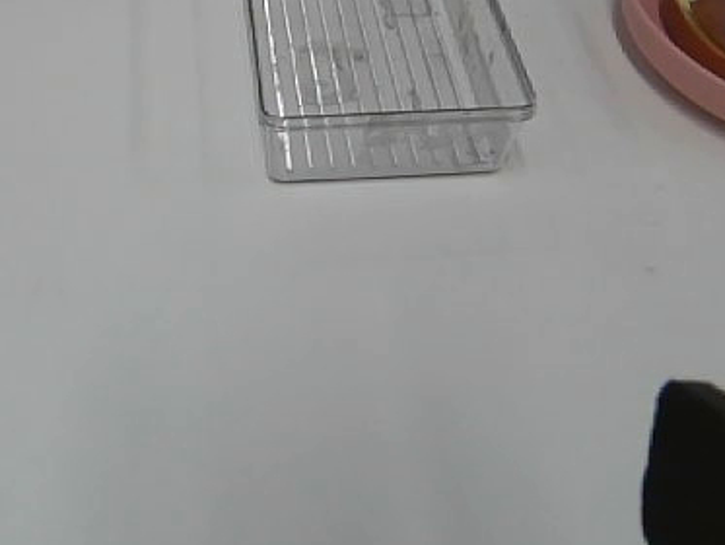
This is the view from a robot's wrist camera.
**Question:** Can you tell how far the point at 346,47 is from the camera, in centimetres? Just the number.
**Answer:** 54.9

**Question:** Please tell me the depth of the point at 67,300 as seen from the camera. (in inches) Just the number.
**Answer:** 16.7

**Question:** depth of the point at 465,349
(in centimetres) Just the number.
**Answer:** 43.2

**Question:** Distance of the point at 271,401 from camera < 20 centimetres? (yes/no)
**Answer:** No.

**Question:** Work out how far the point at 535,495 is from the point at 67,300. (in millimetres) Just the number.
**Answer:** 215

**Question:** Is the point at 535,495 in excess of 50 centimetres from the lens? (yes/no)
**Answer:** No.

